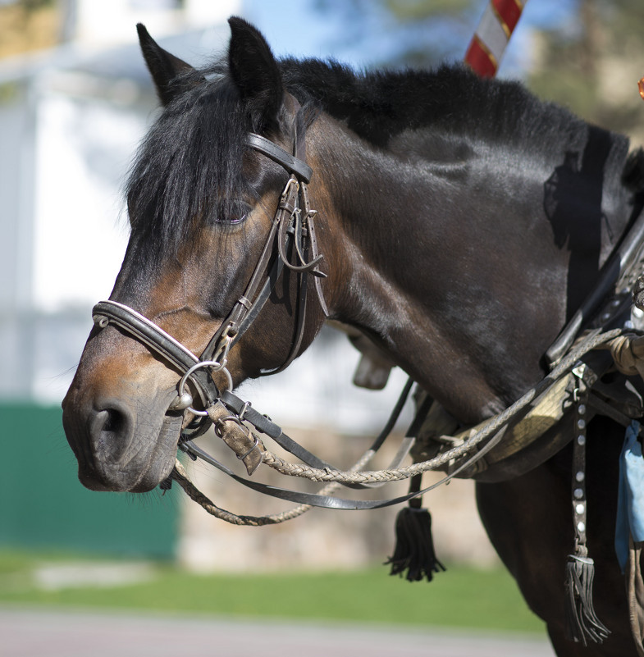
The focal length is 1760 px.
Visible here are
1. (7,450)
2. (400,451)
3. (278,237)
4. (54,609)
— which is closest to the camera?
(278,237)

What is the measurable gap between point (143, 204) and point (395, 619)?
1192cm

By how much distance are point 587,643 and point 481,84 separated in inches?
63.7

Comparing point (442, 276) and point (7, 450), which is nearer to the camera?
point (442, 276)

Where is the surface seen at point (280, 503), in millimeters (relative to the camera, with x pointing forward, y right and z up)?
(19609, -458, -1952)

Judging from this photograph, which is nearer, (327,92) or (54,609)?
(327,92)

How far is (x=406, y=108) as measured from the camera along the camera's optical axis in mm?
4867

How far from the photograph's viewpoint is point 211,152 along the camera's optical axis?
421 centimetres

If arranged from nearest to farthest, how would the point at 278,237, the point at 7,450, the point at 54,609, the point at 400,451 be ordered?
the point at 278,237, the point at 400,451, the point at 54,609, the point at 7,450

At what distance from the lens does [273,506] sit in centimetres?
2037

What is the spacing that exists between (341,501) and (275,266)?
2.34 feet

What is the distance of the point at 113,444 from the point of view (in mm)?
3906

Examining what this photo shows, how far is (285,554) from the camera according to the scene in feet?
70.3

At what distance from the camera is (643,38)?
23516 millimetres

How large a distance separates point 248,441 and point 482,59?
2.53 metres

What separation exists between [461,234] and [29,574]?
16.0 m

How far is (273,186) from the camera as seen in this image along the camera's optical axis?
4.33 metres

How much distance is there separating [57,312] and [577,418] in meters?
22.7

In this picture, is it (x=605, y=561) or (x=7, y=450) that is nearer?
(x=605, y=561)

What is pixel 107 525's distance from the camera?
73.4ft

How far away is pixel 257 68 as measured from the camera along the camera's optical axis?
4.32 meters

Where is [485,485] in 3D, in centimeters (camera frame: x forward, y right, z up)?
(546, 51, -49)

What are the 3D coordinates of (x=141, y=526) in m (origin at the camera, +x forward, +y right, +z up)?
(21.98, -2.26, -2.48)
